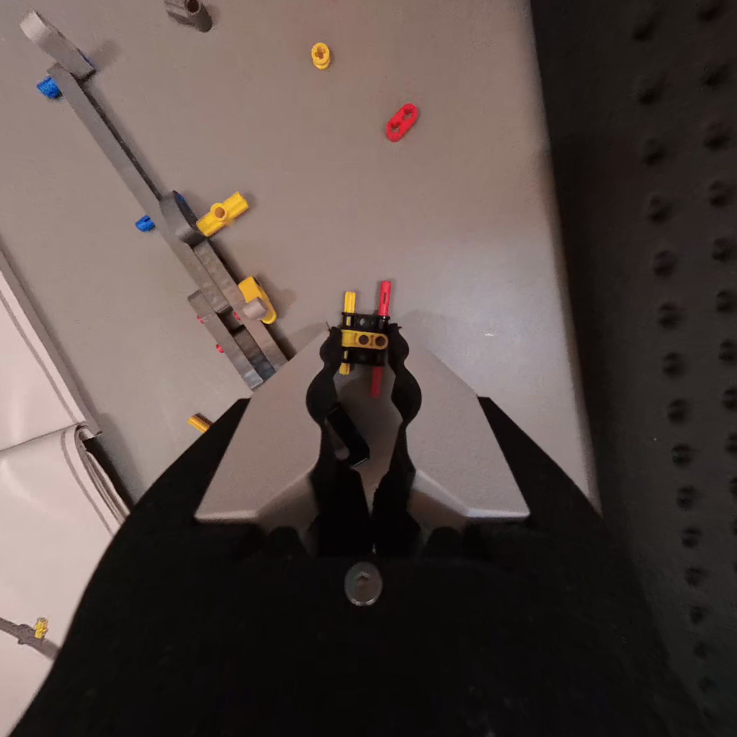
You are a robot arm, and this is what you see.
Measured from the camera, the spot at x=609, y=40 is 4.5 in away.
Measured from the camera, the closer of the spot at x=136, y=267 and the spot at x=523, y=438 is the spot at x=523, y=438.
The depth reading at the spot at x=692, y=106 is 4.6 in.
